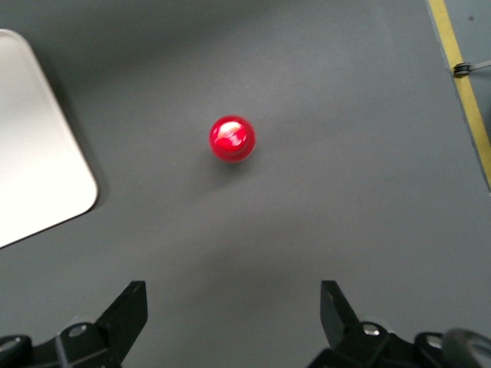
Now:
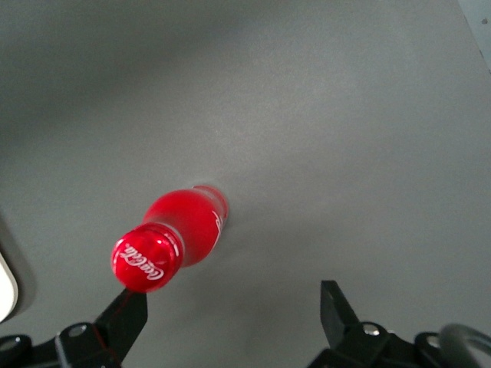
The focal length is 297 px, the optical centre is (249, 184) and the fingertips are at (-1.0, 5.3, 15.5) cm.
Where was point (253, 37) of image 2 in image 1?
[278, 18]
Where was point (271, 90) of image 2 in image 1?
[288, 58]
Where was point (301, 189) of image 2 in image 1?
[305, 132]
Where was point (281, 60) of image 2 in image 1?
[297, 36]
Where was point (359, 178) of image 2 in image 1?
[346, 127]
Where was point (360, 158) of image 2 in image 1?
[348, 113]
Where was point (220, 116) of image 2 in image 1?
[250, 74]
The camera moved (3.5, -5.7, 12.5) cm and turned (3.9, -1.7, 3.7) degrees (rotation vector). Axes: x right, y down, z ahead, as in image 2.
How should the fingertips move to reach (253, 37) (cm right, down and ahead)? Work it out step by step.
Match in image 1: (278, 18)
Lens distortion: small
Without the rotation = (278, 18) rotated by (-3.9, 1.7, -3.7) degrees = (276, 41)
Shift in x = 276 - 253 = 23 px
Pixels from centre = 276 - 249 = 27 px
Depth = (focal length * move right - pixels from centre * move ahead) / shift = (297 * 3.5 - 27 * 12.5) / 23 = (1039.5 - 337.5) / 23 = 702 / 23 = 30.5 cm
Right of the camera = (x - centre x) * depth / focal length = (253 - 249) * 30.5 / 297 = 0.4 cm
Down from the camera = (y - centre y) * depth / focal length = (37 - 184) * 30.5 / 297 = -15.1 cm
Offset = (right, down, depth) - fingertips = (0.4, -15.1, 30.5) - (-1.0, 5.3, 15.5) = (1.4, -20.4, 15.0) cm
Between the fingers? no
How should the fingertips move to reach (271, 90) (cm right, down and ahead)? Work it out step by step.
Match in image 1: (288, 58)
Lens distortion: small, but there's too little parallax to triangulate reliably
Depth by eye: about 30.0 cm
Right of the camera = (x - centre x) * depth / focal length = (271 - 249) * 30.0 / 297 = 2.2 cm
Down from the camera = (y - centre y) * depth / focal length = (90 - 184) * 30.0 / 297 = -9.5 cm
Offset = (right, down, depth) - fingertips = (2.2, -9.5, 30.0) - (-1.0, 5.3, 15.5) = (3.2, -14.8, 14.5) cm
Between the fingers? no
